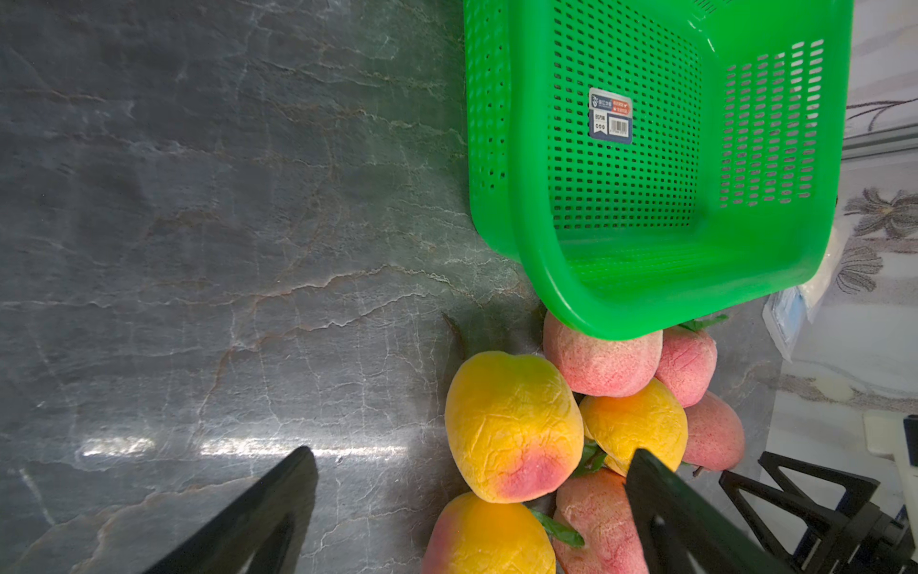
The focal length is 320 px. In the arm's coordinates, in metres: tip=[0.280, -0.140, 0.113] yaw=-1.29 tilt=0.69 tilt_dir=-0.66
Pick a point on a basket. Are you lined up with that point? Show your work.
Basket: pixel (658, 116)
Where the gripper would land if lowered vertically: (364, 366)
Gap right in the image ≈ 0.272 m
Gap up in the image ≈ 0.179 m
Image right, in the arm's axes = (cos(yaw), sin(yaw)) = (cos(-1.29), sin(-1.29)) = (0.277, -0.961)
Image up, in the arm's axes = (-sin(yaw), cos(yaw)) = (0.961, 0.277)
Move = gap right × image right + gap up × image up = 0.272 × (0.277, -0.961) + 0.179 × (0.961, 0.277) = (0.247, -0.212) m
Target = tip + move = (0.280, -0.140) + (0.247, -0.212) = (0.527, -0.352) m
Length of the move = √(0.247² + (-0.212)²) = 0.326 m
Lined up (within 0.02 m)? 0.326 ≥ 0.02, so no
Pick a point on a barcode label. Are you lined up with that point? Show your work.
Barcode label: pixel (617, 124)
Where the gripper would land if lowered vertically: (364, 366)
Gap right in the image ≈ 0.208 m
Gap up in the image ≈ 0.159 m
Image right, in the arm's axes = (cos(yaw), sin(yaw)) = (cos(-1.29), sin(-1.29)) = (0.277, -0.961)
Image up, in the arm's axes = (-sin(yaw), cos(yaw)) = (0.961, 0.277)
Move = gap right × image right + gap up × image up = 0.208 × (0.277, -0.961) + 0.159 × (0.961, 0.277) = (0.210, -0.156) m
Target = tip + move = (0.280, -0.140) + (0.210, -0.156) = (0.490, -0.296) m
Length of the move = √(0.210² + (-0.156)²) = 0.262 m
Lined up (within 0.02 m)? 0.262 ≥ 0.02, so no
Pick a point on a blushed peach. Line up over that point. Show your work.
Blushed peach: pixel (604, 367)
Where the gripper would land if lowered vertically: (364, 366)
Gap right in the image ≈ 0.122 m
Gap up in the image ≈ -0.005 m
Image right, in the arm's axes = (cos(yaw), sin(yaw)) = (cos(-1.29), sin(-1.29)) = (0.277, -0.961)
Image up, in the arm's axes = (-sin(yaw), cos(yaw)) = (0.961, 0.277)
Move = gap right × image right + gap up × image up = 0.122 × (0.277, -0.961) + (-0.005) × (0.961, 0.277) = (0.029, -0.119) m
Target = tip + move = (0.280, -0.140) + (0.029, -0.119) = (0.309, -0.259) m
Length of the move = √(0.029² + (-0.119)²) = 0.122 m
Lined up before the move (within 0.02 m)? 0.122 ≥ 0.02, so no
